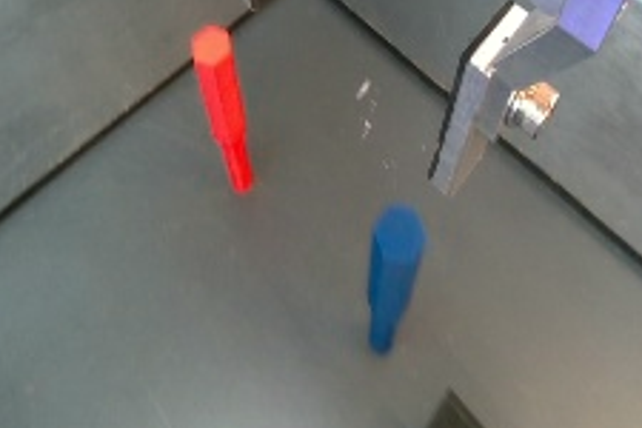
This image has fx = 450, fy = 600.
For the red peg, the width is 2 centimetres.
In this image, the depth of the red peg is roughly 24 centimetres.
